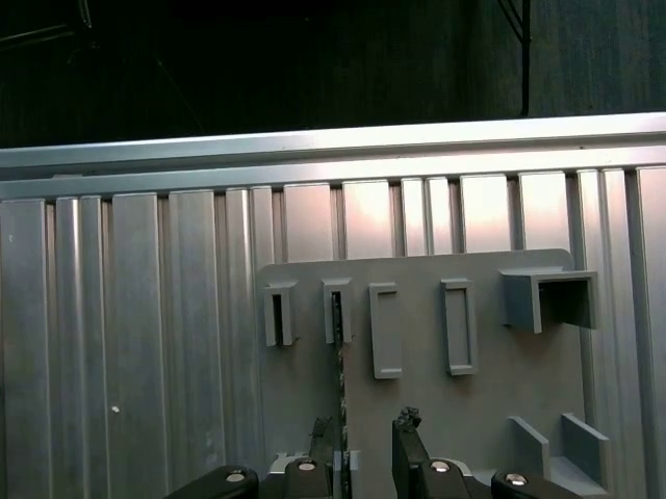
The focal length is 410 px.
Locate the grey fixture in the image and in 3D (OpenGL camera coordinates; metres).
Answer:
[457,415], at (0.082, -0.104, -0.267)

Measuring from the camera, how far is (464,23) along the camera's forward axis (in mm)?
1104

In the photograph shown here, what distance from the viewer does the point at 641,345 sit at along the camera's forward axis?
27.4 cm

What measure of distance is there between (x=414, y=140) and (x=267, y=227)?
114 mm

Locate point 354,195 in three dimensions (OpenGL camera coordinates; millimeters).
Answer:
(15, 40, -277)

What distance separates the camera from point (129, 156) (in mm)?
281

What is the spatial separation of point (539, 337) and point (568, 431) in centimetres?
6.0

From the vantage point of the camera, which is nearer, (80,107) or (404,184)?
(404,184)

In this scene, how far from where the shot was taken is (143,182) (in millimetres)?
280

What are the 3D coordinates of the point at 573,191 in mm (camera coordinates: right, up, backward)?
(165, 43, -279)

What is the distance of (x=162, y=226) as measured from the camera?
282mm

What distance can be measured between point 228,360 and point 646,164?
0.312 meters

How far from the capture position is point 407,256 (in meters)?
0.270

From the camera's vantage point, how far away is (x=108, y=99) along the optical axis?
1116mm

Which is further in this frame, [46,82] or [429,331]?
[46,82]

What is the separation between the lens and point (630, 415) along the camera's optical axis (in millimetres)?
272

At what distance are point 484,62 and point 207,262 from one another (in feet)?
3.565

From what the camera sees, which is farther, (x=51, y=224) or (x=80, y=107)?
(x=80, y=107)
